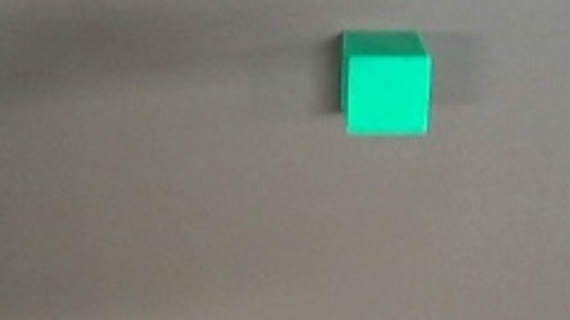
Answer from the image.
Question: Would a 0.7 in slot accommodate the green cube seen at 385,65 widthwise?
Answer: no

